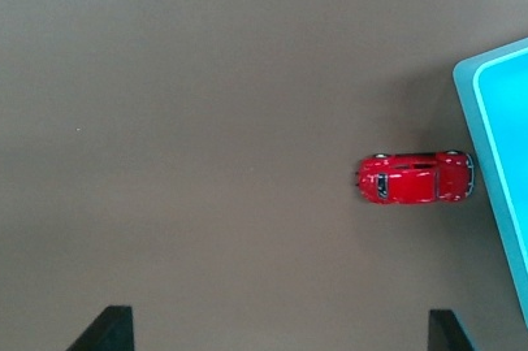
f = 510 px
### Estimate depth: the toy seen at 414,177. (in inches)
18.2 inches.

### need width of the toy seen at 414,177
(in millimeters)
47 millimeters.

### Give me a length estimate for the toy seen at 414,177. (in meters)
0.109 meters.

